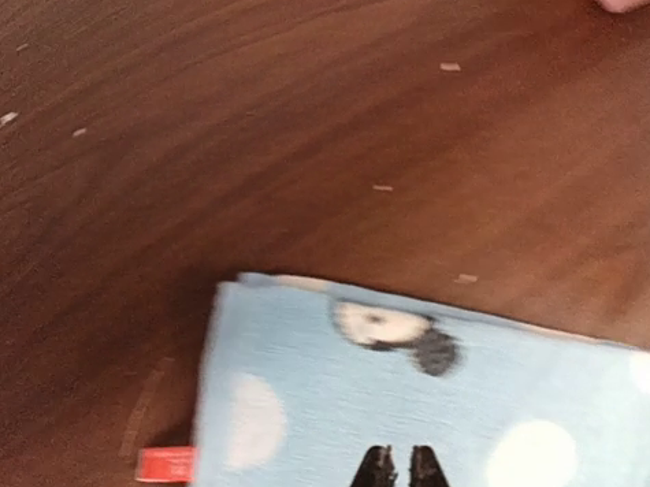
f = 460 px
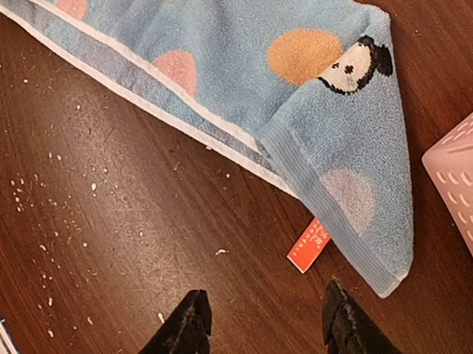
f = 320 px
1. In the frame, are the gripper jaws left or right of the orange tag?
left
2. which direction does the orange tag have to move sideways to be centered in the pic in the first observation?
right
